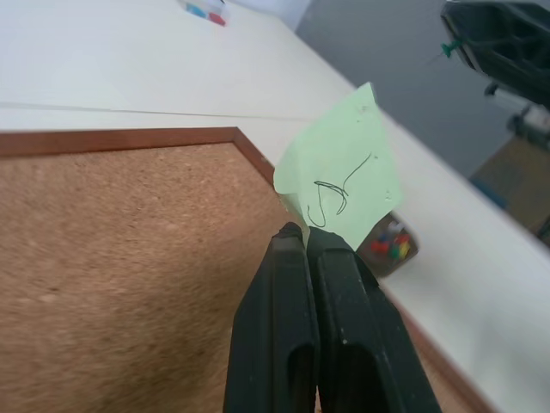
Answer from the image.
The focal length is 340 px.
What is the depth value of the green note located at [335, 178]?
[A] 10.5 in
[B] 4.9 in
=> [B] 4.9 in
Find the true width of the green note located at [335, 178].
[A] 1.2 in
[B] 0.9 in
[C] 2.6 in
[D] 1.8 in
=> [D] 1.8 in
